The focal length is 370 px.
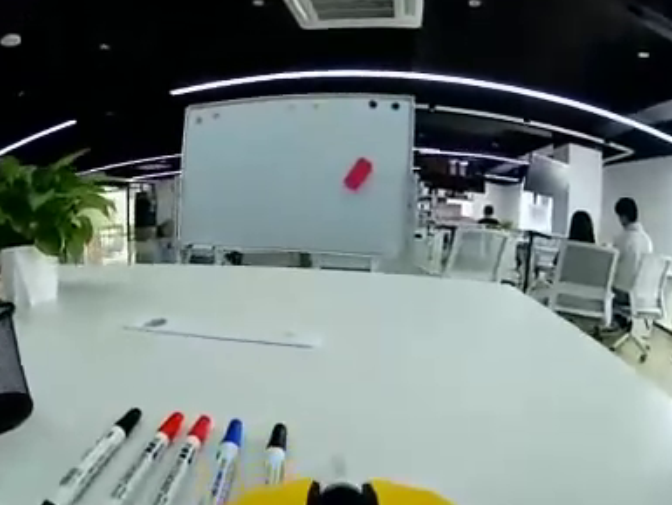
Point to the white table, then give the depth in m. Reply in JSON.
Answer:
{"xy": [475, 395], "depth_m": 0.320}

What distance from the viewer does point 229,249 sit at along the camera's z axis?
4.511 feet

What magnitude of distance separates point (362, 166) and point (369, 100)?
25.4 centimetres

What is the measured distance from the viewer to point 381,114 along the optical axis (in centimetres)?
124.4

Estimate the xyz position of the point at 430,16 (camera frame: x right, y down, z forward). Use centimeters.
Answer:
(80.1, -207.0, 262.6)

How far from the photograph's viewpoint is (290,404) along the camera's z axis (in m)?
0.298

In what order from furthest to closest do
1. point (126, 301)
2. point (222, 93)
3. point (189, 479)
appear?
point (222, 93) > point (126, 301) > point (189, 479)

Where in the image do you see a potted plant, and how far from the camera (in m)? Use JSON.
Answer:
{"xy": [35, 235], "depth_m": 0.548}

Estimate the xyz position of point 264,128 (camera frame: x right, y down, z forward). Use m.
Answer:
(-0.262, -0.474, 1.317)

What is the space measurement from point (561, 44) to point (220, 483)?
12.718 feet

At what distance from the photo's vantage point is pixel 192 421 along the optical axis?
25.6 cm

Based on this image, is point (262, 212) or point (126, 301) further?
point (262, 212)

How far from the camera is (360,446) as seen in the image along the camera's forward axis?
0.238 metres

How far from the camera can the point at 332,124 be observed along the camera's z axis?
127.5 cm

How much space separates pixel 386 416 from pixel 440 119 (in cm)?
596.7

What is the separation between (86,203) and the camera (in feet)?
2.153

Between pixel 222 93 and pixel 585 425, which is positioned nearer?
pixel 585 425

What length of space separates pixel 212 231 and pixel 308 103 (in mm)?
607

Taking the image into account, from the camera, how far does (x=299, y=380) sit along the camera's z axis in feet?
1.137
